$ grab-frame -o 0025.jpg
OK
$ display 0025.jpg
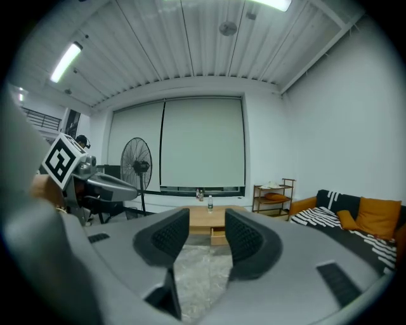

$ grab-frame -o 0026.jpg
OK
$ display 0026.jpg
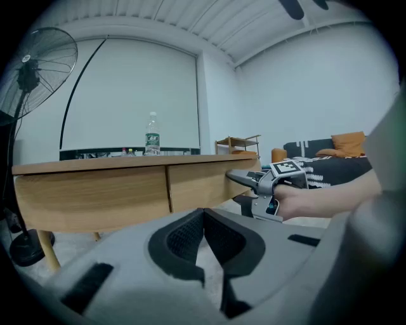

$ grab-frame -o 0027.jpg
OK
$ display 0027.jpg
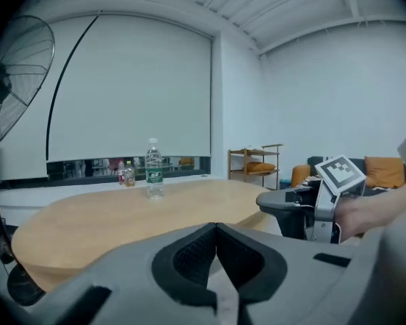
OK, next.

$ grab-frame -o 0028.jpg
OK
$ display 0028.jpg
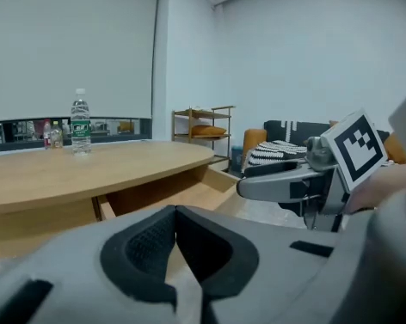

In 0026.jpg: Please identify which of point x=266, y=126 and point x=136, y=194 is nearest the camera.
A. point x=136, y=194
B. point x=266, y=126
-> A.
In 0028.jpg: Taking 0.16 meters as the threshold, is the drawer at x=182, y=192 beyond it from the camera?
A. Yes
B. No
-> A.
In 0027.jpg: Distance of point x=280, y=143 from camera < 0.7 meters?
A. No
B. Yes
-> A.
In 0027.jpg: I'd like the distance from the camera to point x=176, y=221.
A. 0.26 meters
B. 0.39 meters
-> A.
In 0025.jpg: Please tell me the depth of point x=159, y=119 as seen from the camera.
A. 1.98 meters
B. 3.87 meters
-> A.
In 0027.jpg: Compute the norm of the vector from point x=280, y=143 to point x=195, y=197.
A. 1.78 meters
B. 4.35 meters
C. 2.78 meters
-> A.
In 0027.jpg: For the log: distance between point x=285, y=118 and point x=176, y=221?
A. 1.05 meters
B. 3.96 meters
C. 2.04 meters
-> C.
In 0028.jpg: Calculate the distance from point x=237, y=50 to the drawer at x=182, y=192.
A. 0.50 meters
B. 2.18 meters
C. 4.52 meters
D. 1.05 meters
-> B.
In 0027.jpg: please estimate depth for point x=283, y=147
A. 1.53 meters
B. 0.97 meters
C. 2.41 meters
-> A.
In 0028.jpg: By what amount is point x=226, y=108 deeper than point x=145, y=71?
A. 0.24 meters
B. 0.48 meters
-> B.
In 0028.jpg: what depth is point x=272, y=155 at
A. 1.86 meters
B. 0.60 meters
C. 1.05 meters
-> C.
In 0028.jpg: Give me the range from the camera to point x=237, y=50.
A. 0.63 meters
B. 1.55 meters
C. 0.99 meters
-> B.
